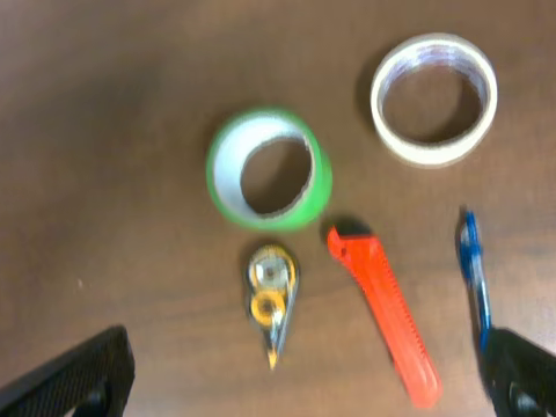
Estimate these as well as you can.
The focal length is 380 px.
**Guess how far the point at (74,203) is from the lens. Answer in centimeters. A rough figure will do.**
39 cm

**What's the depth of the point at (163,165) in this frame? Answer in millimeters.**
366 mm

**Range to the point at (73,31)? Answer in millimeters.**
415 mm

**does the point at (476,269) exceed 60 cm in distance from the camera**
no

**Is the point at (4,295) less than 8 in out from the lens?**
no

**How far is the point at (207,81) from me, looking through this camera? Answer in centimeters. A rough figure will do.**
36 cm

